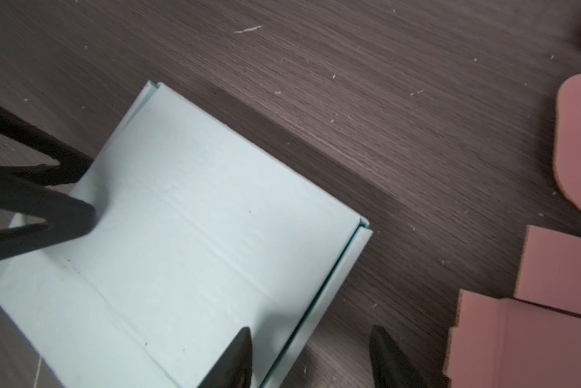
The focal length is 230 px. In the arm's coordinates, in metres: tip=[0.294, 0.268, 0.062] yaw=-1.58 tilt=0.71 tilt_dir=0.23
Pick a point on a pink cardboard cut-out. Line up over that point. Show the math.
Pink cardboard cut-out: at (515, 365)
Going straight down, the gripper lands at: (313, 333)
Error right in the image ≈ 0.101 m
Error up in the image ≈ -0.022 m
Image right, in the arm's axes = (cos(yaw), sin(yaw)) = (cos(-1.58), sin(-1.58)) = (-0.009, -1.000)
Image up, in the arm's axes = (-sin(yaw), cos(yaw)) = (1.000, -0.009)
Move = error right × image right + error up × image up = 0.101 × (-0.009, -1.000) + (-0.022) × (1.000, -0.009) = (-0.023, -0.101) m
New position = tip + move = (0.294, 0.268) + (-0.023, -0.101) = (0.271, 0.167) m
Length of the move = √((-0.023)² + (-0.101)²) = 0.104 m
Lined up before moving (within 0.02 m)? 0.104 ≥ 0.02, so no
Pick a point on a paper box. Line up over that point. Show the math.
Paper box: at (219, 246)
Going straight down, the gripper lands at: (313, 333)
Error right in the image ≈ -0.046 m
Error up in the image ≈ 0.036 m
Image right, in the arm's axes = (cos(yaw), sin(yaw)) = (cos(-1.58), sin(-1.58)) = (-0.009, -1.000)
Image up, in the arm's axes = (-sin(yaw), cos(yaw)) = (1.000, -0.009)
Move = error right × image right + error up × image up = -0.046 × (-0.009, -1.000) + 0.036 × (1.000, -0.009) = (0.036, 0.046) m
New position = tip + move = (0.294, 0.268) + (0.036, 0.046) = (0.330, 0.314) m
Length of the move = √(0.036² + 0.046²) = 0.058 m
Lined up before moving (within 0.02 m)? 0.058 ≥ 0.02, so no
